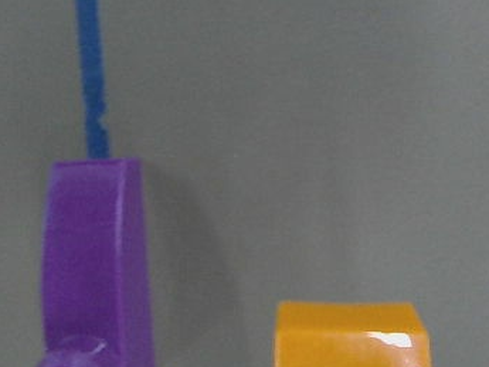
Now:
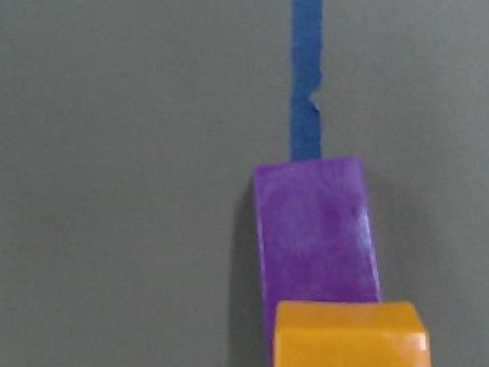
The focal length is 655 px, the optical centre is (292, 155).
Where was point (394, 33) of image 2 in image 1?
[155, 68]
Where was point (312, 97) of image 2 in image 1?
[99, 120]
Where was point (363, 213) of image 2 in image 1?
[112, 204]
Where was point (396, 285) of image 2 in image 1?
[170, 251]
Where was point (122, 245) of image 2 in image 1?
out of view
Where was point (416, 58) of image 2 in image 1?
[171, 85]
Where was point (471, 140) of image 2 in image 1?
[216, 142]
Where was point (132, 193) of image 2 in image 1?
out of view
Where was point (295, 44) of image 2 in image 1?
[84, 82]
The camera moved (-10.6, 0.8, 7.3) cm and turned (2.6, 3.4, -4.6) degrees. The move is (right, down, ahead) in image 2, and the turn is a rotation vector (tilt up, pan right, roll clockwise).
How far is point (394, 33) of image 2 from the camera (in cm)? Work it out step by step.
Same point in image 1: (155, 68)
Lens distortion: small
Corrected for the turn = (155, 68) rotated by (-2.6, -3.4, 4.6) degrees = (121, 85)
Parallax in x = 121 - 394 = -273 px
Pixels from centre = 121 - 292 = -171 px
Depth = (focal length × move right - pixels from centre × move ahead) / parallax = (655 × (-10.6) - (-171) × 7.3) / (-273) = (-6943 - (-1248.3)) / (-273) = -5694.7 / (-273) = 20.9 cm
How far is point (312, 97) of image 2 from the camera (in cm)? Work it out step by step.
Same point in image 1: (99, 120)
Lens distortion: small
Corrected for the turn = (99, 120) rotated by (-2.6, -3.4, 4.6) degrees = (59, 132)
Parallax in x = 59 - 312 = -253 px
Pixels from centre = 59 - 292 = -233 px
Depth = (focal length × move right - pixels from centre × move ahead) / parallax = (655 × (-10.6) - (-233) × 7.3) / (-253) = (-6943 - (-1700.9)) / (-253) = -5242.1 / (-253) = 20.7 cm
